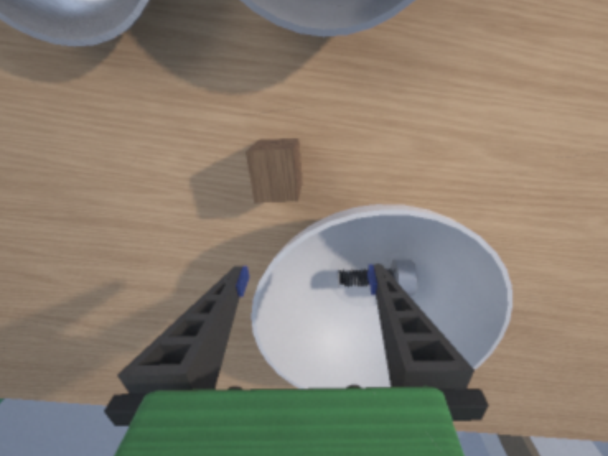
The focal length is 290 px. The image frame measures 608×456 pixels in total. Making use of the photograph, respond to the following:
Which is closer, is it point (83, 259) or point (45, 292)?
point (83, 259)

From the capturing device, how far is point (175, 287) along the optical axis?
0.282 m

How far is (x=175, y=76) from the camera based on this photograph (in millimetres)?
203

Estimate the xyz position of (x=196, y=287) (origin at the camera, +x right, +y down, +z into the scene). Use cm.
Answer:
(-9.8, 5.6, 28.1)

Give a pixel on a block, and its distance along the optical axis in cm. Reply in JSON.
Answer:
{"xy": [275, 170], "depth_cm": 18.4}

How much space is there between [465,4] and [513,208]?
0.148 meters

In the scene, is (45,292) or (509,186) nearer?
(509,186)

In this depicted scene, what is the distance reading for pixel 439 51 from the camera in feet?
0.599

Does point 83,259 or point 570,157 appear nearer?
point 570,157

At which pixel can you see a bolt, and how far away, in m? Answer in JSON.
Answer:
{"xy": [399, 270], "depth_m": 0.224}

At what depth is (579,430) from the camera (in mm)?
348

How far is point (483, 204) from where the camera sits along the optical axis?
224mm

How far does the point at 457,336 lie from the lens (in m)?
0.234

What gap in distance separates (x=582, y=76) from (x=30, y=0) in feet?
1.098

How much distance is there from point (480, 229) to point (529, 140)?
0.243 feet

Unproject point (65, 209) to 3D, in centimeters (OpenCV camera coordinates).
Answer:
(-19.0, -1.4, 25.4)

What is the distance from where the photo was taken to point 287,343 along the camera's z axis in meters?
0.245

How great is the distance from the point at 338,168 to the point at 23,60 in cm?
21.4

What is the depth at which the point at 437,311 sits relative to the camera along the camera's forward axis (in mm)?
249

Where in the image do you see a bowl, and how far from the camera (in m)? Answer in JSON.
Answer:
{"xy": [345, 321], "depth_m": 0.276}
